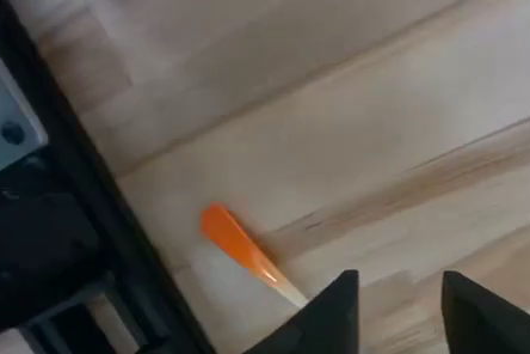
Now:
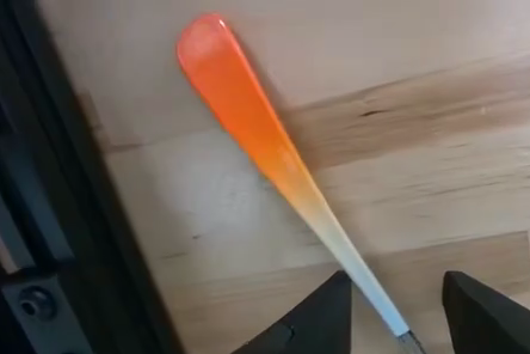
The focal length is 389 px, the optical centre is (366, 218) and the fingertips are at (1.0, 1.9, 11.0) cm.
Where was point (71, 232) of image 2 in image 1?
[165, 318]
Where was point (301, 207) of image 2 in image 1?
[274, 285]
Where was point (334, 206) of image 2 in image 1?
[295, 279]
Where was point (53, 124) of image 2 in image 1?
[146, 266]
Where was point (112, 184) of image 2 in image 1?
[176, 288]
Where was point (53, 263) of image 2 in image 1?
[160, 339]
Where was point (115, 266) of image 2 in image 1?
[188, 333]
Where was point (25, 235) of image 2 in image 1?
[141, 326]
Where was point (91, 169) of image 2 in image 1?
[166, 283]
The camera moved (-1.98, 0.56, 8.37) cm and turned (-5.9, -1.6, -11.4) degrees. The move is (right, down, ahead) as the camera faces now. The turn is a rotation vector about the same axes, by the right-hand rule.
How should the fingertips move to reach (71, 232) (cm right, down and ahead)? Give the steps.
Same point in image 1: (165, 318)
Lens distortion: small
With the camera's turn undone = (165, 318) rotated by (5.9, 1.6, 11.4) degrees = (170, 236)
Disparity in x = 170 - 71 = 99 px
Pixels from centre = 170 - 366 = -196 px
Depth = (focal length * move right - pixels from centre * move ahead) / disparity = (389 * (-1.98) - (-196) * 8.37) / 99 = (-770.22 - (-1640.52)) / 99 = 870.3 / 99 = 8.8 cm
Right of the camera = (x - centre x) * depth / focal length = (71 - 366) * 8.8 / 389 = -6.7 cm
Down from the camera = (y - centre y) * depth / focal length = (232 - 218) * 8.8 / 389 = 0.3 cm
From the fingertips = (right, down, depth) - fingertips = (-6.7, 0.3, 8.8) - (1.0, 1.9, 11.0) = (-7.7, -1.6, -2.2) cm
Between the fingers? no
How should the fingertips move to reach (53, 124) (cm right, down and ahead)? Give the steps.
Same point in image 1: (146, 266)
Lens distortion: small
With the camera's turn undone = (146, 266) rotated by (5.9, 1.6, 11.4) degrees = (159, 183)
Disparity in x = 159 - 53 = 106 px
Pixels from centre = 159 - 366 = -207 px
Depth = (focal length * move right - pixels from centre * move ahead) / disparity = (389 * (-1.98) - (-207) * 8.37) / 106 = (-770.22 - (-1732.59)) / 106 = 962.37 / 106 = 9.1 cm
Right of the camera = (x - centre x) * depth / focal length = (53 - 366) * 9.1 / 389 = -7.3 cm
Down from the camera = (y - centre y) * depth / focal length = (124 - 218) * 9.1 / 389 = -2.2 cm
From the fingertips = (right, down, depth) - fingertips = (-7.3, -2.2, 9.1) - (1.0, 1.9, 11.0) = (-8.3, -4.1, -1.9) cm
Between the fingers? no
